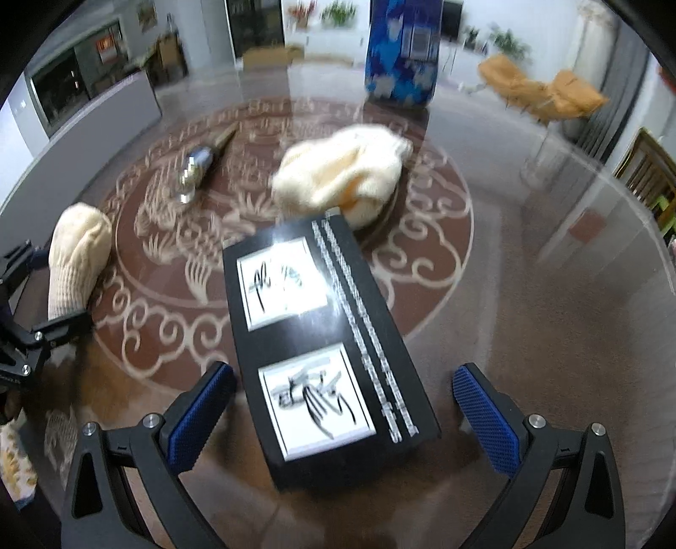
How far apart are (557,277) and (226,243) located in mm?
218

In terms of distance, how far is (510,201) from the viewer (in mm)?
169

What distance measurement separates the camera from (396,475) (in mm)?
88

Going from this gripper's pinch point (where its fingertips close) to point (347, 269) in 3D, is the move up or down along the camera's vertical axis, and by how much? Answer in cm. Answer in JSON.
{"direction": "up", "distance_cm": 4.4}

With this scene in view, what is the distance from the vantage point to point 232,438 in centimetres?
9.5

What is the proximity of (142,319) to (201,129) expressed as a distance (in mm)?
228

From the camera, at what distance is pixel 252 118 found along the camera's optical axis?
22.5 cm

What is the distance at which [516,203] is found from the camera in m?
0.17

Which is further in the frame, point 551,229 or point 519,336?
point 551,229

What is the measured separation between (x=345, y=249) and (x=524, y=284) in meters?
0.11

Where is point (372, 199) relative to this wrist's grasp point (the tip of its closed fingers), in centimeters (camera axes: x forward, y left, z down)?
(0.5, -1.5, -8.5)

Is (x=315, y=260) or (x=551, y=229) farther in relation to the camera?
(x=551, y=229)

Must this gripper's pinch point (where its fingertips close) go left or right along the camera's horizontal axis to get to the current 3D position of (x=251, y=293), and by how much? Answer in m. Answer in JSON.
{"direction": "left", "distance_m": 0.039}

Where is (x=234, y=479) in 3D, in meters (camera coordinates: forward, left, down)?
(0.085, 0.048, 0.085)

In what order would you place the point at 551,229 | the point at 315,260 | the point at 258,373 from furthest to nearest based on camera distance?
the point at 551,229, the point at 315,260, the point at 258,373

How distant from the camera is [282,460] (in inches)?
2.79

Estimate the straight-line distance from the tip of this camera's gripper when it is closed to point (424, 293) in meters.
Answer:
0.05

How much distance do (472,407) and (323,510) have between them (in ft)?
0.25

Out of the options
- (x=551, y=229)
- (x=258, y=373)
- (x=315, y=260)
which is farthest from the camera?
(x=551, y=229)

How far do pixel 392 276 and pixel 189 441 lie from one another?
0.12 metres

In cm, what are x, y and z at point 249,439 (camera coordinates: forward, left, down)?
(9.6, 4.2, 6.7)

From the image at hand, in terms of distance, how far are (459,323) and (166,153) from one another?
0.30 m

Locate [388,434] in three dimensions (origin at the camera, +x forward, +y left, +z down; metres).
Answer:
(0.076, -0.015, 0.048)

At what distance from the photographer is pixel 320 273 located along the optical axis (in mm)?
107

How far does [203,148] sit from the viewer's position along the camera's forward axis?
0.540 ft

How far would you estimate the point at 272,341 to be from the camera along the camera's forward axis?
0.09 metres

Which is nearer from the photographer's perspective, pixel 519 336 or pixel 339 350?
pixel 339 350
